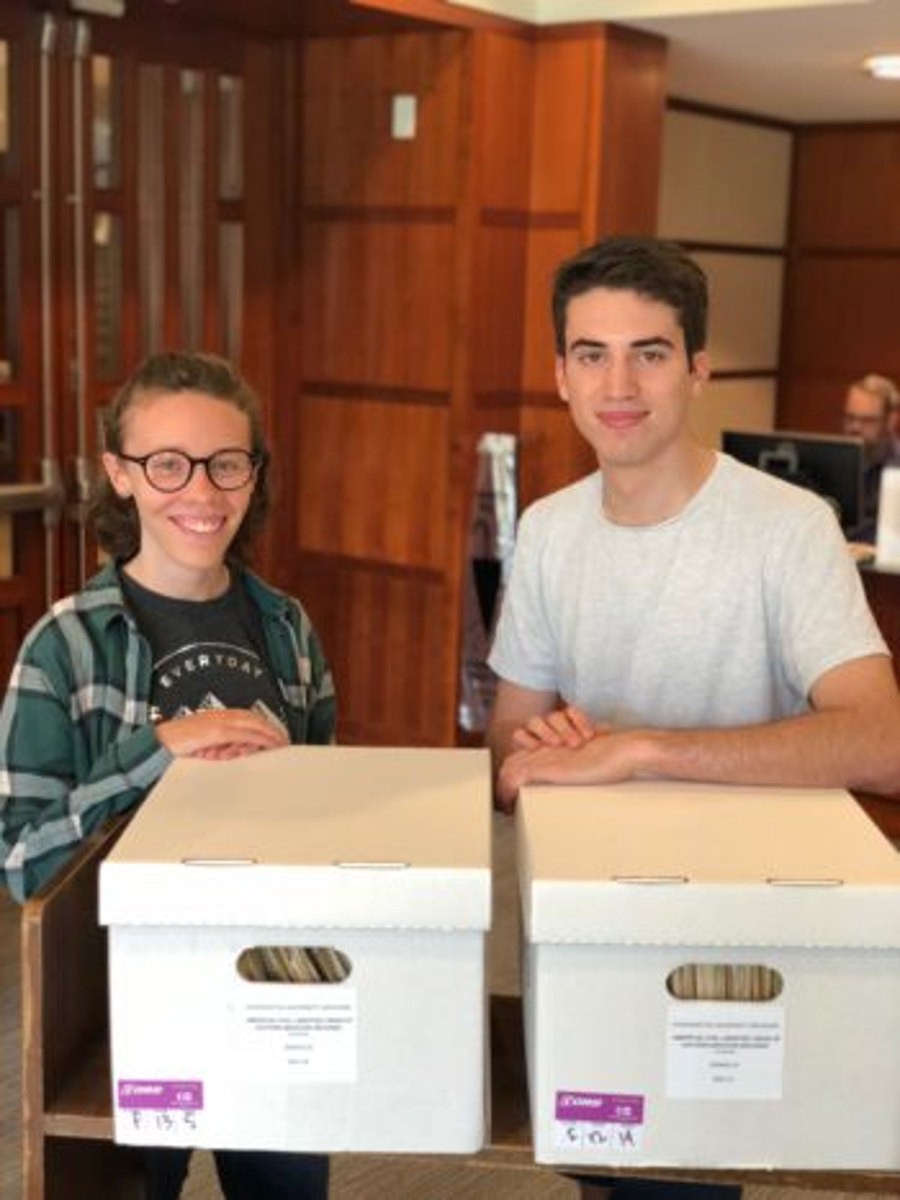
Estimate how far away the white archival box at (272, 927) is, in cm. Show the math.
Edges: (295, 747), (295, 1153)
Actual size: about 30.7 cm
Size in pixels = 1153 - 747 = 406 px
Focal length: about 1510 px
Distance from the camera = focal length * actual size / size in pixels = 1510 * 30.7 / 406 = 114.2 cm
